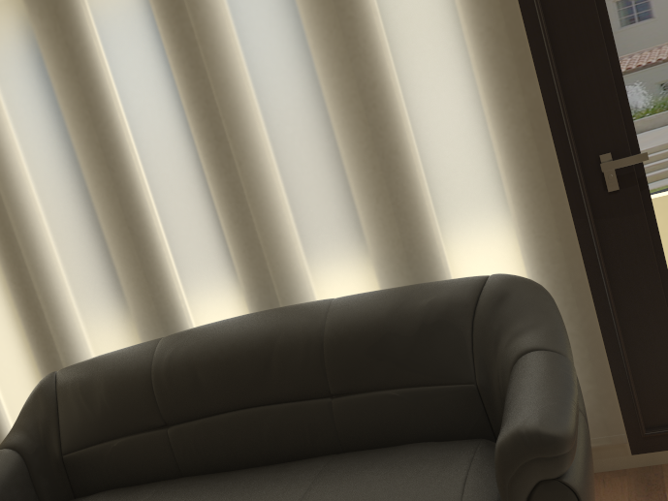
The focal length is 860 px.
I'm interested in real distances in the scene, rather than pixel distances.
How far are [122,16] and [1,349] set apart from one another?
161cm

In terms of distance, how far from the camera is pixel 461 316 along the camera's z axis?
113 inches

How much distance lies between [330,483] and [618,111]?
5.10ft

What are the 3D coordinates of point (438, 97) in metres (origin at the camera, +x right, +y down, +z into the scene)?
(0.37, -0.54, 3.06)

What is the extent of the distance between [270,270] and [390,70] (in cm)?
90

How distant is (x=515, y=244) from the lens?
3.10m

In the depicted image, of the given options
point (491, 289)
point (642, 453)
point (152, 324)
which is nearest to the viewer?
point (491, 289)

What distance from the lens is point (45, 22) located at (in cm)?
342

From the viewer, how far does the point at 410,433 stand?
113 inches

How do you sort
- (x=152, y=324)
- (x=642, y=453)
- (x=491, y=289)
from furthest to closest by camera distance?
(x=152, y=324), (x=642, y=453), (x=491, y=289)

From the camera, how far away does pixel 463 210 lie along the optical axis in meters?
3.12

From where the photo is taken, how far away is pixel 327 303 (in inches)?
121

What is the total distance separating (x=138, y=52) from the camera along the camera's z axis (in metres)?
3.34

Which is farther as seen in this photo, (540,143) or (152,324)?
(152,324)

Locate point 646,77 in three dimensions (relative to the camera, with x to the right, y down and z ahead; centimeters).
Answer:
(104, -57, 293)

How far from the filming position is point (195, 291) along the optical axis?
11.5ft

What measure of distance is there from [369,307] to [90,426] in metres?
1.22

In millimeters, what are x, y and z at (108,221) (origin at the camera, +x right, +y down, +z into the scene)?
(-939, -121, 3544)

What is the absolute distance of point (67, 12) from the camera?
338 cm

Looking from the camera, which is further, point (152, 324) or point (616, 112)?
point (152, 324)

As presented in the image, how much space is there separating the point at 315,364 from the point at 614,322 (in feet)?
3.50

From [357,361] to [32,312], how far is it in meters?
1.65

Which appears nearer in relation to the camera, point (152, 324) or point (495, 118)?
point (495, 118)
